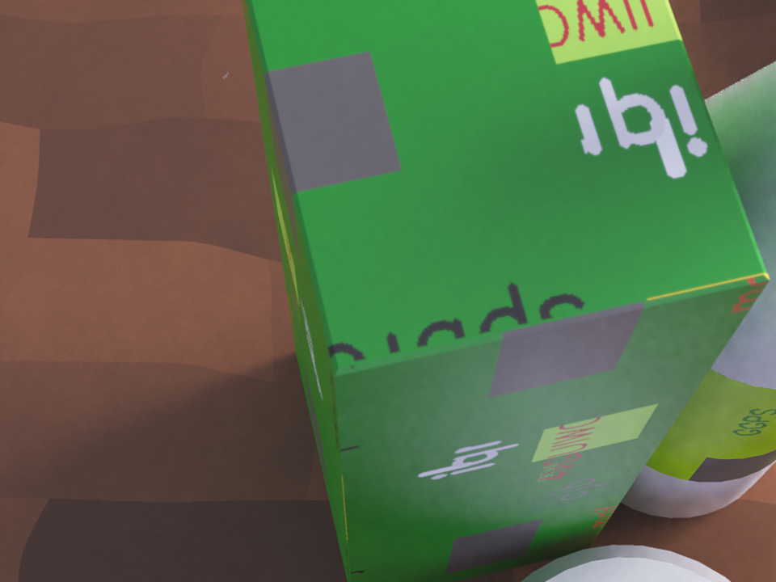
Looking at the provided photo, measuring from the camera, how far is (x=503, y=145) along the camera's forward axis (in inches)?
8.63

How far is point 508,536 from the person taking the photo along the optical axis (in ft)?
1.139

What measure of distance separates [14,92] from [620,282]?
0.939ft

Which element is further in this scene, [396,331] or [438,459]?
[438,459]

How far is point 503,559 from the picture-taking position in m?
0.375

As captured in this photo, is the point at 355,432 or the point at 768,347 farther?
the point at 768,347

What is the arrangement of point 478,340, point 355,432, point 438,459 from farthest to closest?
point 438,459 > point 355,432 > point 478,340

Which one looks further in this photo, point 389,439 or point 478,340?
point 389,439

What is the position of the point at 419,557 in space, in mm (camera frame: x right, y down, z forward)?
(8, 65, 345)

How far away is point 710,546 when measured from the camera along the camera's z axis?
39.5cm

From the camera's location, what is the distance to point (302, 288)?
0.255 m

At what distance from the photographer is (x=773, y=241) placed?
253mm

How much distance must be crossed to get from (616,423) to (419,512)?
5.2 centimetres

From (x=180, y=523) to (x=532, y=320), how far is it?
21.2 centimetres

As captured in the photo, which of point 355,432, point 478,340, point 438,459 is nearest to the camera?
point 478,340

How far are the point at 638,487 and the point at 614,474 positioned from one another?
0.237ft

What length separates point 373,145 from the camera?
0.219 metres

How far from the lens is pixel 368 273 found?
0.693 feet

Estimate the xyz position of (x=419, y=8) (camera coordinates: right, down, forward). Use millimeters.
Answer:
(5, -45, 228)

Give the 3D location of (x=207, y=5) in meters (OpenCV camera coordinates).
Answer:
(-0.058, -0.092, 0.459)

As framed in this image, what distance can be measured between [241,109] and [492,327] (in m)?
0.252

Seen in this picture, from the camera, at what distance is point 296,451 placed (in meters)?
0.404
